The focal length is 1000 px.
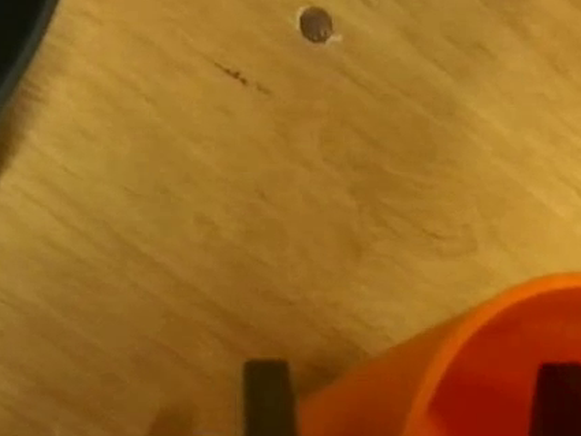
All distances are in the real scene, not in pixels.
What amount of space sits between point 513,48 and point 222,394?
0.128m

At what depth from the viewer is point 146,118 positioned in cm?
23.2

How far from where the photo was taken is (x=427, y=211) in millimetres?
258

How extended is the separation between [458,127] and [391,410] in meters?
0.127

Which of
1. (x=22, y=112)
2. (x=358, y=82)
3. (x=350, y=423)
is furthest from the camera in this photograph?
(x=358, y=82)

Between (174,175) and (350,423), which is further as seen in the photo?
(174,175)

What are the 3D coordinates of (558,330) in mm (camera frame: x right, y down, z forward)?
(49, 21, 185)

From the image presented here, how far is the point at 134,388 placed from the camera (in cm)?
21.6

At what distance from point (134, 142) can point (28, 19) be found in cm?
7.2

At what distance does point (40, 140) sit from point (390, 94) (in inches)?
3.59

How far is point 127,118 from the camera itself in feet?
0.755

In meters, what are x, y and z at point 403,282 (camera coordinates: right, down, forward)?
(0.028, 0.016, 0.251)

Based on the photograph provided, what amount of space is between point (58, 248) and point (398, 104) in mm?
97

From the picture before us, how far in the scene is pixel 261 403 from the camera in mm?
146

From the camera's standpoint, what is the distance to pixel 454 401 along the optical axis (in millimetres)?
229

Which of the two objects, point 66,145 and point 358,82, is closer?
point 66,145

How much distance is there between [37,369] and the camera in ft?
0.683

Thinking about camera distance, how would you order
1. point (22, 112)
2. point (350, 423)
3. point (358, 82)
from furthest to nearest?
point (358, 82) > point (22, 112) > point (350, 423)

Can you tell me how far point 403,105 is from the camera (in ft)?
0.861

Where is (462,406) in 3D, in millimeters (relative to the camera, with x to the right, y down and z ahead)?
(39, 44, 229)

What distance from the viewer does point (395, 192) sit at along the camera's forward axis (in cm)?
25.6

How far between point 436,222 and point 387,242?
16 millimetres
